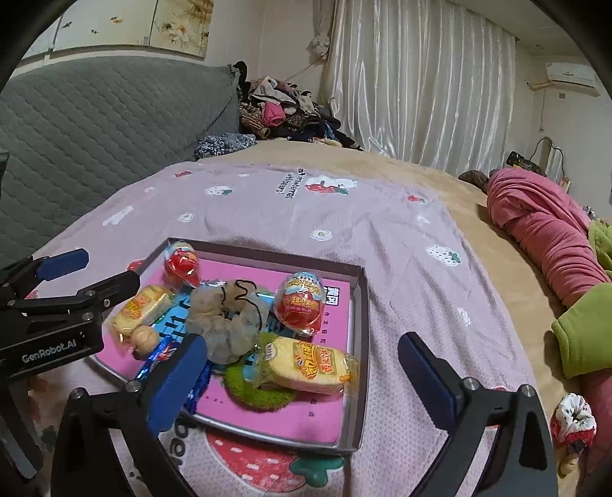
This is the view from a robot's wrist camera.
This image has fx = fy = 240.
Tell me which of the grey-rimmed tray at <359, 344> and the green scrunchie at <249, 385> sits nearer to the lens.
green scrunchie
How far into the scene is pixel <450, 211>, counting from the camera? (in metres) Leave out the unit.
0.610
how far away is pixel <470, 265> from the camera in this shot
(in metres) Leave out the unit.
0.372
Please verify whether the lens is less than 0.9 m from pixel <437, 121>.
no
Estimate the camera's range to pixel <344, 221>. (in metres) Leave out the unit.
0.446
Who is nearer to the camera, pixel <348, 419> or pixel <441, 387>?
pixel <441, 387>
